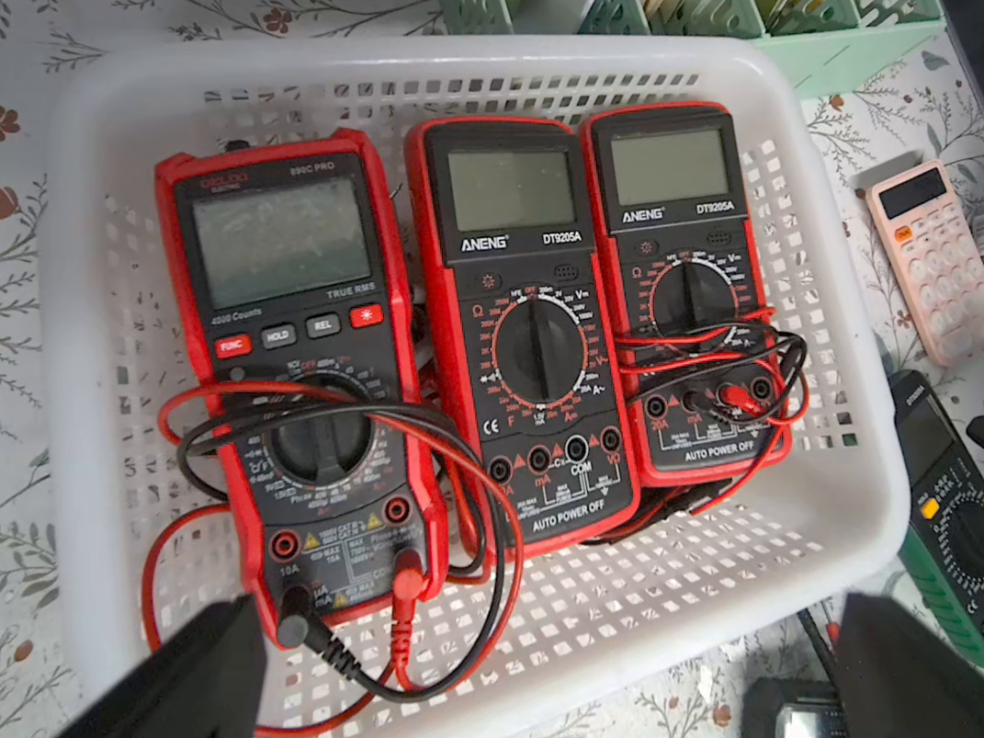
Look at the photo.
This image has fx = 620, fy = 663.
Question: When pixel columns are numbered from the right, which object has the smaller column index, the red meter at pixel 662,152 or the red-and-black multimeter at pixel 497,178?
Answer: The red meter.

Question: Which side of the red-and-black multimeter at pixel 497,178, right or left in the camera view, faces away from the green multimeter at pixel 962,553?
Answer: Left.

Question: If you flipped this picture across its horizontal axis, on which side of the green multimeter at pixel 962,553 would the red meter be: left or right?
Answer: Left.

Question: If you scatter-plot the objects' pixel coordinates on matplotlib's default y-up axes without inverting them, which of the red-and-black multimeter at pixel 497,178 or the green multimeter at pixel 962,553 is plotted higher?
Answer: The green multimeter.

